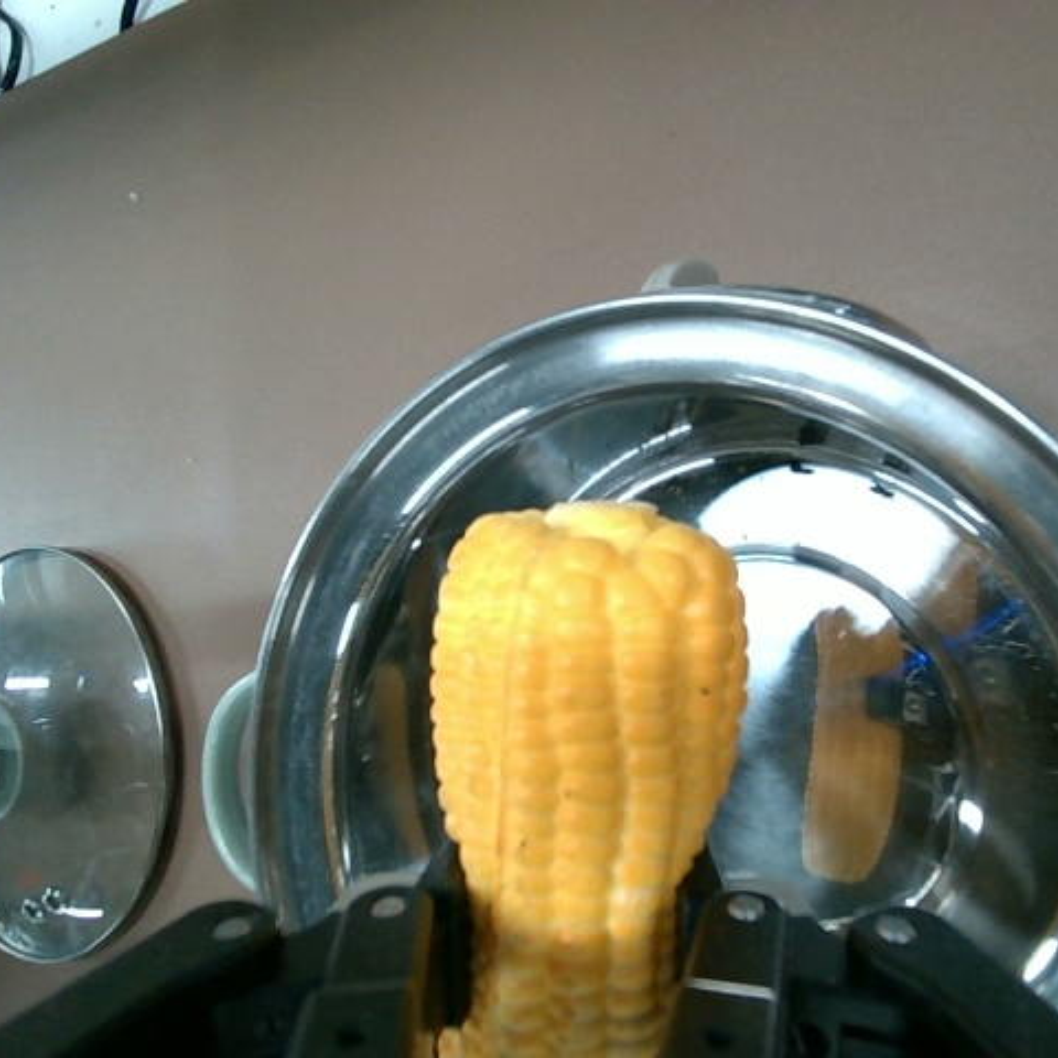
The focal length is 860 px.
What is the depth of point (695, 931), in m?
0.12
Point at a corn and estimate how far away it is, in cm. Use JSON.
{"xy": [589, 666], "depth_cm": 11.3}
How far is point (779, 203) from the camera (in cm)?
32.4
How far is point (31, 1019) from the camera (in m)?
0.10
